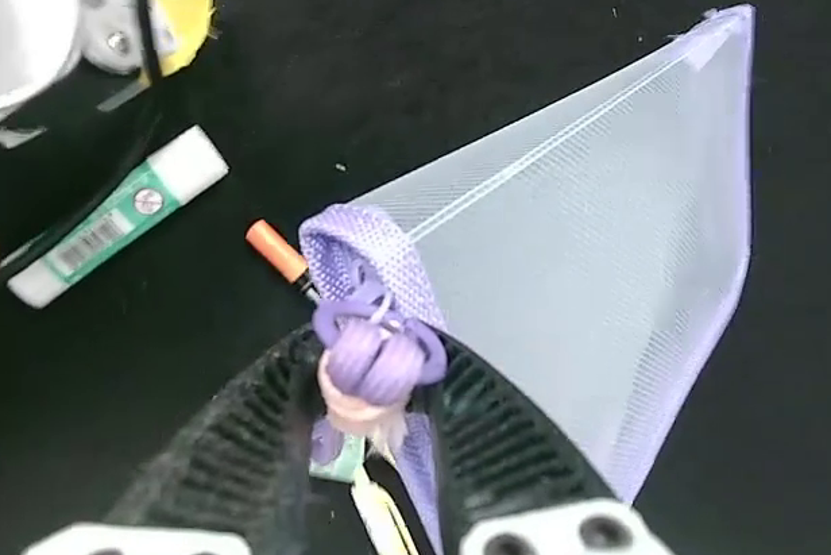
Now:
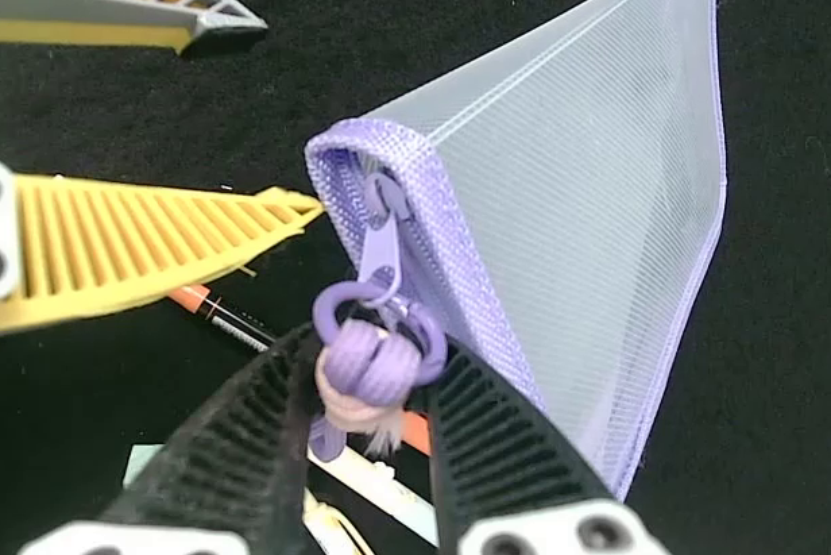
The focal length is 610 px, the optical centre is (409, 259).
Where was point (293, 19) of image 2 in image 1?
[432, 16]
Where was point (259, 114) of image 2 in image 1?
[383, 101]
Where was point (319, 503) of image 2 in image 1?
[371, 481]
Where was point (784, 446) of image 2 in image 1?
[805, 512]
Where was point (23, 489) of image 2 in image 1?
[100, 416]
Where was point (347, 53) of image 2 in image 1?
[475, 58]
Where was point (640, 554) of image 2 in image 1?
on the gripper
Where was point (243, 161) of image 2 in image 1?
[359, 144]
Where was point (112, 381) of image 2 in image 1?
[201, 330]
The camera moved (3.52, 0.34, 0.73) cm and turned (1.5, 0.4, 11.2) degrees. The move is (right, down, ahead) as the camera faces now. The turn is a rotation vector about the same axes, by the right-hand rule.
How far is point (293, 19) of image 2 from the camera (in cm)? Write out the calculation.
Match in image 1: (432, 16)
Lens distortion: small
With the camera's turn undone = (432, 16) rotated by (-1.5, -0.4, -11.2) degrees = (382, 35)
Disparity in x = 382 - 293 = 89 px
Pixels from centre = 382 - 409 = -27 px
Depth = (focal length * move right - pixels from centre * move ahead) / disparity = (610 * 3.52 - (-27) * 0.73) / 89 = (2147.2 - (-19.71)) / 89 = 2166.91 / 89 = 24.3 cm
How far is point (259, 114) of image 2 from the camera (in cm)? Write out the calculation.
Match in image 1: (383, 101)
Lens distortion: small
With the camera's turn undone = (383, 101) rotated by (-1.5, -0.4, -11.2) degrees = (350, 126)
Disparity in x = 350 - 259 = 91 px
Pixels from centre = 350 - 409 = -59 px
Depth = (focal length * move right - pixels from centre * move ahead) / disparity = (610 * 3.52 - (-59) * 0.73) / 91 = (2147.2 - (-43.07)) / 91 = 2190.27 / 91 = 24.1 cm
